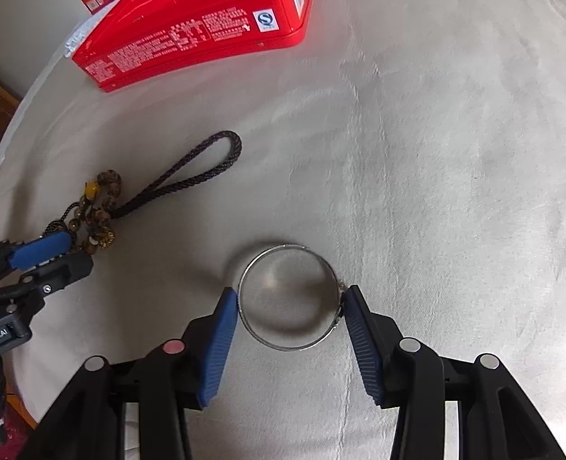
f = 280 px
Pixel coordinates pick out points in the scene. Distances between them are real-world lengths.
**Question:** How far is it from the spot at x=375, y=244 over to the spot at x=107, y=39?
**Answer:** 279 mm

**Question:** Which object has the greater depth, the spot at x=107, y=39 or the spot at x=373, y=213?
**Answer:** the spot at x=107, y=39

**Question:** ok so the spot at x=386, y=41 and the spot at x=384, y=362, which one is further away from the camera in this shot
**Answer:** the spot at x=386, y=41

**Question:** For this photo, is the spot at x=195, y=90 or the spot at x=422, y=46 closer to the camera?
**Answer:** the spot at x=422, y=46

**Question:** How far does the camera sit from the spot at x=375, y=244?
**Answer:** 128 mm

